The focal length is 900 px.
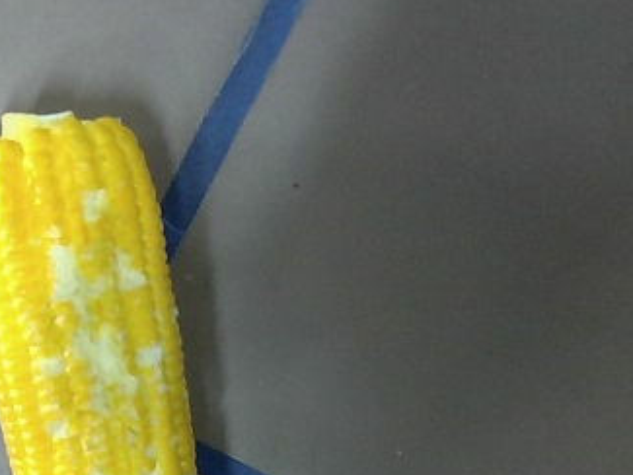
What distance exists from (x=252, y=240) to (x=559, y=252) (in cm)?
8.5

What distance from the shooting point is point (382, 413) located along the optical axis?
26.6 cm

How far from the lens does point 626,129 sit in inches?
10.09

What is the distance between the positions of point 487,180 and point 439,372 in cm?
5.6

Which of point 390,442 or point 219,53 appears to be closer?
point 219,53

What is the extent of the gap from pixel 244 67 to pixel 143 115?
0.030m

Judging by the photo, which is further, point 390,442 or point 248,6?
point 390,442

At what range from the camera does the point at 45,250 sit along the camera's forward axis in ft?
0.674

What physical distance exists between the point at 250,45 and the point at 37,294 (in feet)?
0.294

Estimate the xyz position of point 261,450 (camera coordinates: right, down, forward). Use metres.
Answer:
(-0.016, 0.064, 0.267)

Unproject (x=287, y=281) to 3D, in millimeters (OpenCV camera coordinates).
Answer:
(-8, 12, 258)

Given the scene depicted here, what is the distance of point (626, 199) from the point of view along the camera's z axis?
0.851 feet

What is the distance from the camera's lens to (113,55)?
0.246m

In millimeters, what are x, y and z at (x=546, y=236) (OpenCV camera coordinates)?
(63, 0, 260)

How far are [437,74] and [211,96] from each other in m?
0.060

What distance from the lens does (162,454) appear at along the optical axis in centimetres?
22.5

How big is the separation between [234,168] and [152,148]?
23mm

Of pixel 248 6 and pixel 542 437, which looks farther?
pixel 542 437

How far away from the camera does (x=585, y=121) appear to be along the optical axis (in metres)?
0.255

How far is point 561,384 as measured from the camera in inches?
10.52

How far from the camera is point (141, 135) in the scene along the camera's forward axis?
25.0 centimetres
